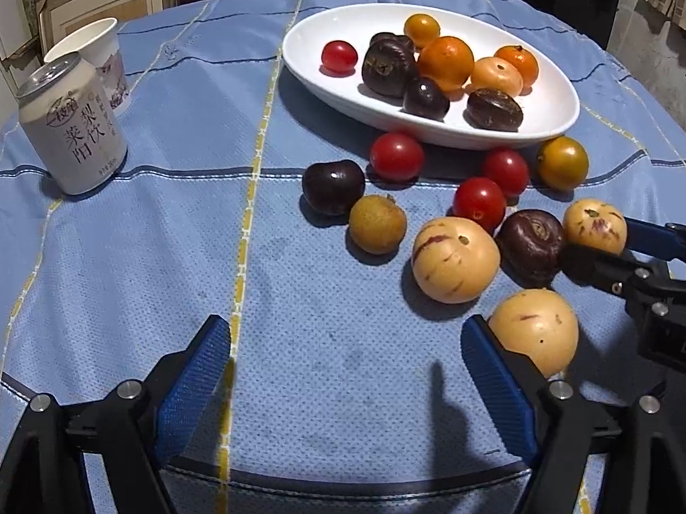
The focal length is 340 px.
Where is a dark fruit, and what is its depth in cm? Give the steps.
Pixel: (332, 187)
Endpoints: (303, 192), (364, 185)
Apparent size = √((364 − 303)² + (192 − 185)²) = 61 px
True size ≈ 3.1 cm
Distance from the camera = focal length × true size / apparent size = 340 × 3.1 / 61 = 17.3 cm
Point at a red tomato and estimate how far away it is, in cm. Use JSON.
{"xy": [478, 199], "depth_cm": 16.2}
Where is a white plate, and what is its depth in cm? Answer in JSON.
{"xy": [552, 104], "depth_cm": 24.5}
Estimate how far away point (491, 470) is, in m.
0.108
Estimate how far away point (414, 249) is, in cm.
14.7
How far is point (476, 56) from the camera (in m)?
0.308
